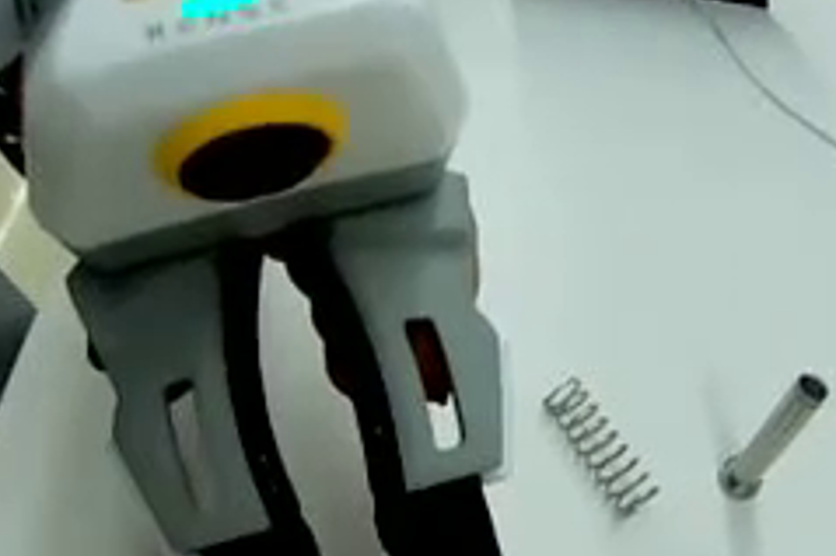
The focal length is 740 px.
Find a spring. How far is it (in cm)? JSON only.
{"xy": [627, 487], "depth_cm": 23.2}
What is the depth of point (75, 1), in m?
0.085
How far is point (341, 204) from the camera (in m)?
0.142
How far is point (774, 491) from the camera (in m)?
0.244
